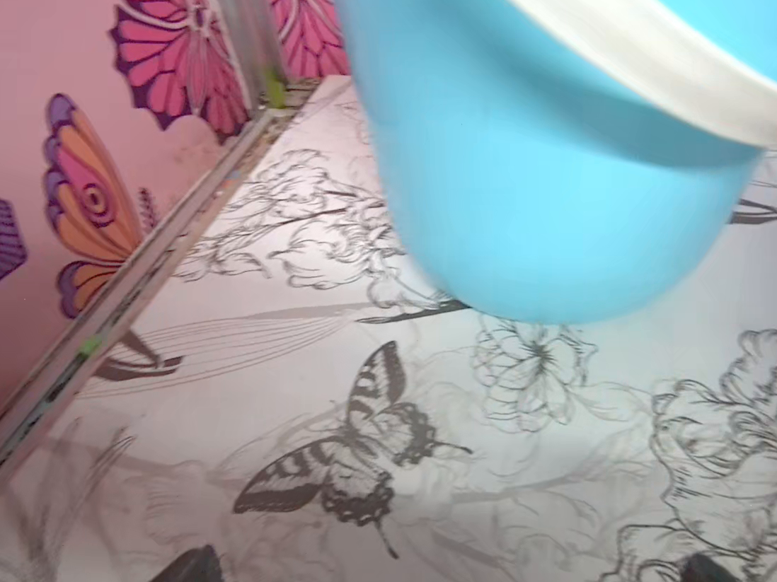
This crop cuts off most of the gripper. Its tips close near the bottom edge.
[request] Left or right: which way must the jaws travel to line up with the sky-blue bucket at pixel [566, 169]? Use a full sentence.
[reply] Relative to my fingers, the sky-blue bucket at pixel [566, 169] is on my right.
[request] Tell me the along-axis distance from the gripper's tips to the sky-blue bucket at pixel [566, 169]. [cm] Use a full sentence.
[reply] The forward distance from the fingertips along the gripper's pointing direction to the sky-blue bucket at pixel [566, 169] is 8.2 cm.
